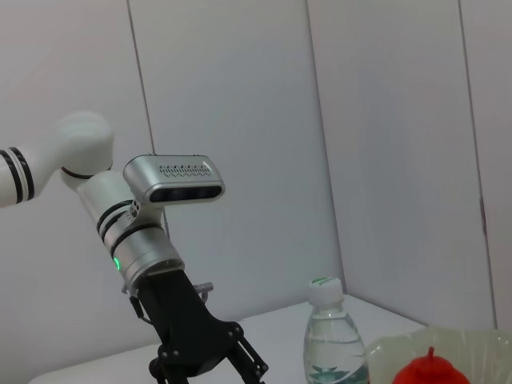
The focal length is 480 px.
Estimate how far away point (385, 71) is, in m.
0.76
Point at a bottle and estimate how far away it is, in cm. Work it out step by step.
Pixel: (330, 337)
Edge pixels: (306, 330), (357, 330)
Size in the image = 357 − 306 = 51 px
Physical size ≈ 4.8 cm
Depth = focal length × physical size / size in the image = 480 × 4.8 / 51 = 45.2 cm
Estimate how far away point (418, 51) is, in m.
0.68
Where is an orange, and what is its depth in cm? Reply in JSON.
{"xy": [432, 372], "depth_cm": 48.9}
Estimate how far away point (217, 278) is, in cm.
92.5
